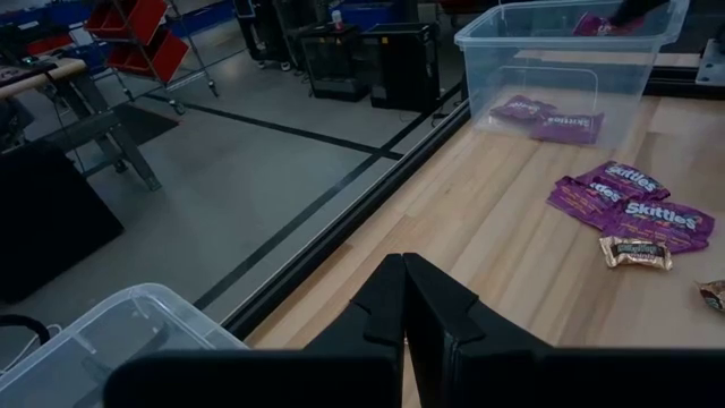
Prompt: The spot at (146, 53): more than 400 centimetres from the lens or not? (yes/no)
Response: No.

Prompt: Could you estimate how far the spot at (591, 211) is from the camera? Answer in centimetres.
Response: 40.1

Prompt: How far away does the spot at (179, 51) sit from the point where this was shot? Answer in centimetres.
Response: 330.1

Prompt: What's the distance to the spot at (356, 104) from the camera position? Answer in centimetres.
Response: 287.7

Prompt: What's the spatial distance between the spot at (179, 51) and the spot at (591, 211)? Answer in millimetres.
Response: 3761

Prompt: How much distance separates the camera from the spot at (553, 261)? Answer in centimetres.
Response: 36.7

